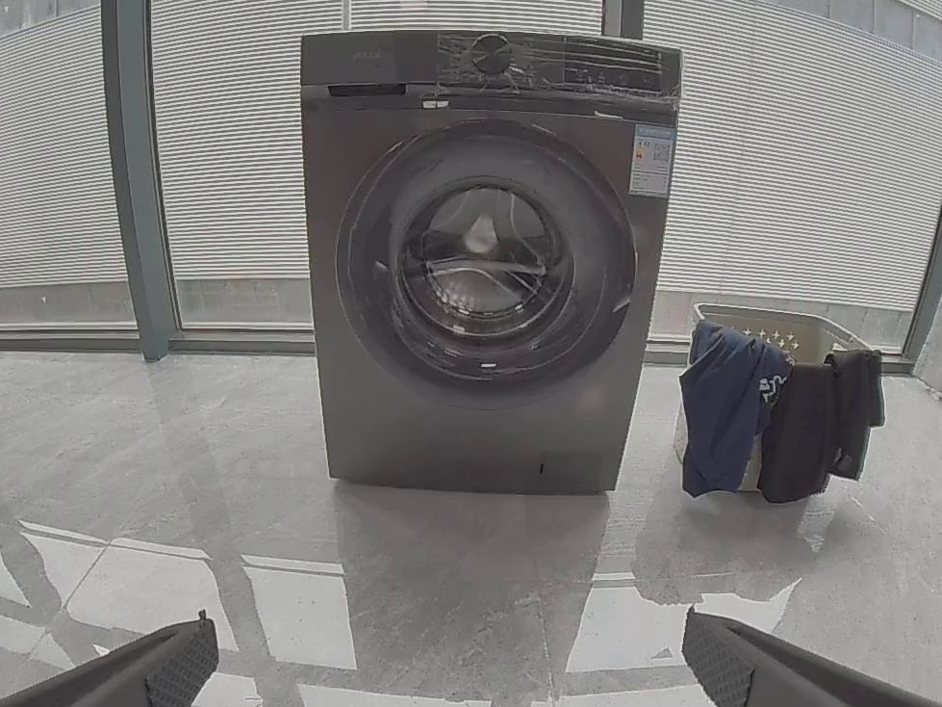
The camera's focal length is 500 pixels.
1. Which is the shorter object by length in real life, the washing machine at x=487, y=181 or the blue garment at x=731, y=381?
blue garment
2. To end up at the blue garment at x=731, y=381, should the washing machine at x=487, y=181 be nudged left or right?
right
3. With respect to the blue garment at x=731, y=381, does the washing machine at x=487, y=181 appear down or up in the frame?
up
